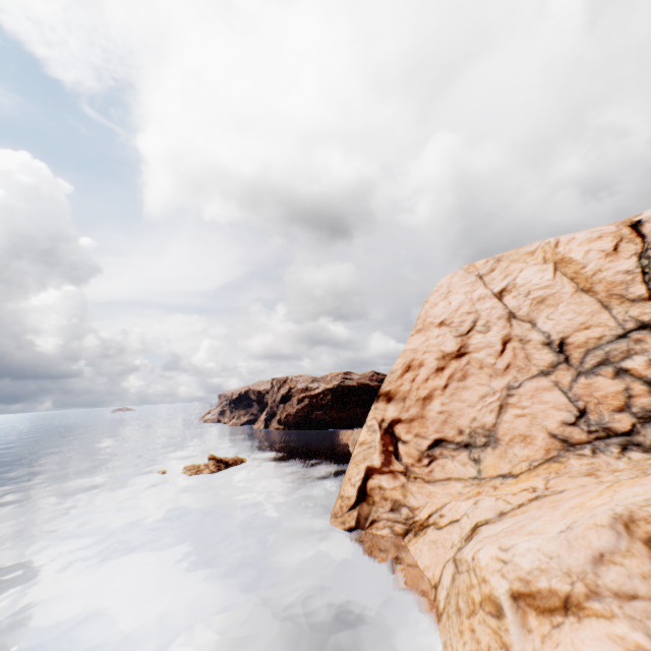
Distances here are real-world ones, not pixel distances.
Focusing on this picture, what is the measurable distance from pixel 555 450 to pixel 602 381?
7049mm

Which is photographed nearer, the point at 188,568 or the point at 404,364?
the point at 188,568

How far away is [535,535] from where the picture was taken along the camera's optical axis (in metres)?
13.9

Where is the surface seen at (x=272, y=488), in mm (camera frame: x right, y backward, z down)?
(-6542, -39875, 20000)

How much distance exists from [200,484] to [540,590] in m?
41.3

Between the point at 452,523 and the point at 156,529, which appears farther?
the point at 156,529

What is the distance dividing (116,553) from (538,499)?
30.8 m

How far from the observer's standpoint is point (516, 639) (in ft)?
36.7

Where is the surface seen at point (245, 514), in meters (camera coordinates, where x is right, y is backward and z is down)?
(-7.89, -32.16, 18.64)

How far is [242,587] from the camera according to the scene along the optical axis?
20234mm

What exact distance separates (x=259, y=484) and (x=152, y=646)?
26323 mm

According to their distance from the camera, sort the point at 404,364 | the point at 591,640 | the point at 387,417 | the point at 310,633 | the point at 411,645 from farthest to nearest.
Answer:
the point at 404,364 → the point at 387,417 → the point at 310,633 → the point at 411,645 → the point at 591,640

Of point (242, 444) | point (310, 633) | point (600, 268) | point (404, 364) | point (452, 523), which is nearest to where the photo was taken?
point (310, 633)

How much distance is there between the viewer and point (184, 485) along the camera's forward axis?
141 feet

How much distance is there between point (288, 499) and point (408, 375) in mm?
19606

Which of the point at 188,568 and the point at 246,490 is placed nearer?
the point at 188,568

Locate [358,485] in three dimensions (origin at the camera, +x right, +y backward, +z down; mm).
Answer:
(3031, -29844, 14689)

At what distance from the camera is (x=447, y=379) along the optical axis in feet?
121

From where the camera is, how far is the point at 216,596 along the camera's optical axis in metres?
19.5

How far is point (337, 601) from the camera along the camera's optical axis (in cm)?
1850

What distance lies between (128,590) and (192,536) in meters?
7.43

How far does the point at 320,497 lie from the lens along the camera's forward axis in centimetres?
3559

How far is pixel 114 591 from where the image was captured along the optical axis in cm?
2061
